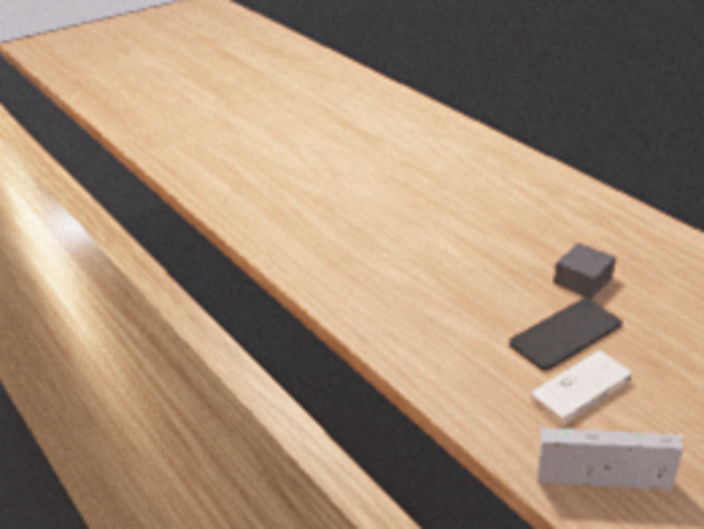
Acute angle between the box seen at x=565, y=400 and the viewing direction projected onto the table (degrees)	58 degrees
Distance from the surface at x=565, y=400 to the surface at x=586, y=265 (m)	0.245 m
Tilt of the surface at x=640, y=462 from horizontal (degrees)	90 degrees
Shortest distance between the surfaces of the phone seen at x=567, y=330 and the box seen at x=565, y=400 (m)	0.023 m
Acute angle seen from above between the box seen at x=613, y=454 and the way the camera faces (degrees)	79 degrees
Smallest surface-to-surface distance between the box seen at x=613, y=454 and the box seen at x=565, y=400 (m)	0.064 m
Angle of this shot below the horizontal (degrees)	35 degrees
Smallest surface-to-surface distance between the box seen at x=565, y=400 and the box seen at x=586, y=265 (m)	0.122 m
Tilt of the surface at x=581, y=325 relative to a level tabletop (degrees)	1 degree
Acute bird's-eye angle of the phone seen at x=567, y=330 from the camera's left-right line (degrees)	34 degrees
